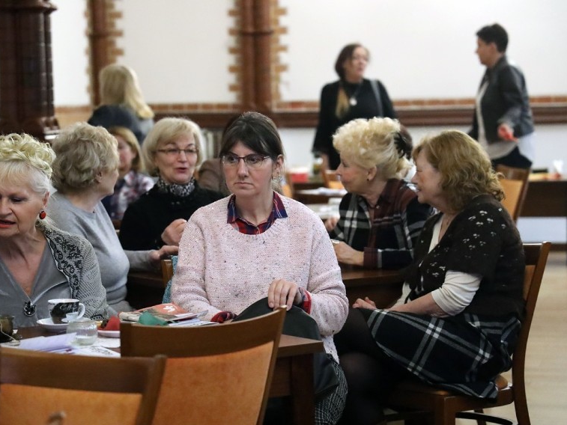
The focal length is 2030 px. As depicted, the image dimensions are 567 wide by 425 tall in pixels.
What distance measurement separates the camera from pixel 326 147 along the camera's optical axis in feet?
51.7

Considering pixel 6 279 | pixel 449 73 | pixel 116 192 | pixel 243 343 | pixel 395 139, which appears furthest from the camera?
pixel 449 73

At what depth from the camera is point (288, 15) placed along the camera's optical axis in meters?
18.1

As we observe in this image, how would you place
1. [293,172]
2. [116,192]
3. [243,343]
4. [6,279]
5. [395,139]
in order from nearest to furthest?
[243,343]
[6,279]
[395,139]
[116,192]
[293,172]

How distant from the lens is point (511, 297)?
6.49 m

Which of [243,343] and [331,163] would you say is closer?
[243,343]

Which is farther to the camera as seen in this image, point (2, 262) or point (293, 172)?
point (293, 172)

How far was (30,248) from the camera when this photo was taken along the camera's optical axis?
20.9ft

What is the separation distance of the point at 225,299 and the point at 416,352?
0.66 m

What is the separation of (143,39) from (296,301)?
41.0 feet

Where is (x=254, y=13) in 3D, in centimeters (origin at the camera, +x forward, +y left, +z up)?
(1803, 26, 176)

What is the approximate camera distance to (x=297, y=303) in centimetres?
593

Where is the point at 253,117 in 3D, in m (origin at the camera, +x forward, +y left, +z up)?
(6.47, 0.10, 0.30)

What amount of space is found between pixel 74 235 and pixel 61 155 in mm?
1163

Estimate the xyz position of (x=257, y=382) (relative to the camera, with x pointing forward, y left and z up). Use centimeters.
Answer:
(458, 6, -38)

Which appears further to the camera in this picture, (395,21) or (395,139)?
(395,21)

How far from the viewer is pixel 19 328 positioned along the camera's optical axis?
5.76m

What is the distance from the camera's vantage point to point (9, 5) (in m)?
10.4

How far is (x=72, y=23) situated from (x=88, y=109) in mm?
923

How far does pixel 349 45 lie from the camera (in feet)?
50.3

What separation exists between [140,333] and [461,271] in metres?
2.33

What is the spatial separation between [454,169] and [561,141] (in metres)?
10.8

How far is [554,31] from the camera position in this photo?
56.5 feet
